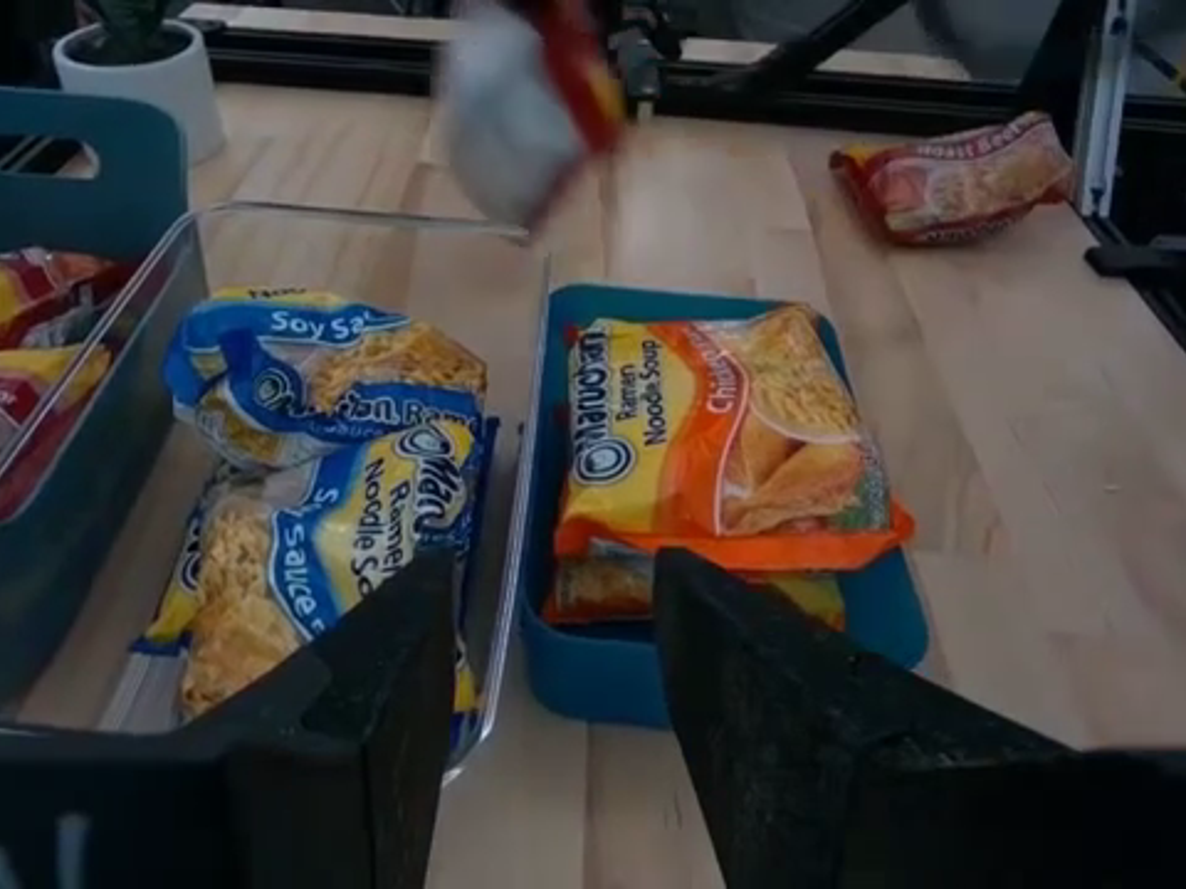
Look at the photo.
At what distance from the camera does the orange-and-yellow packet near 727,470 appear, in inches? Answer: roughly 11.0 in
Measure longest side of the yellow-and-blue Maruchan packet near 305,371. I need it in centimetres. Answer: roughly 11.3 cm
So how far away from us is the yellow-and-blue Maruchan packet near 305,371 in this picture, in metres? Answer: roughly 0.295 m
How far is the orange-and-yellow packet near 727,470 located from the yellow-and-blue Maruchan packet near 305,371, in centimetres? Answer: roughly 15.6 cm
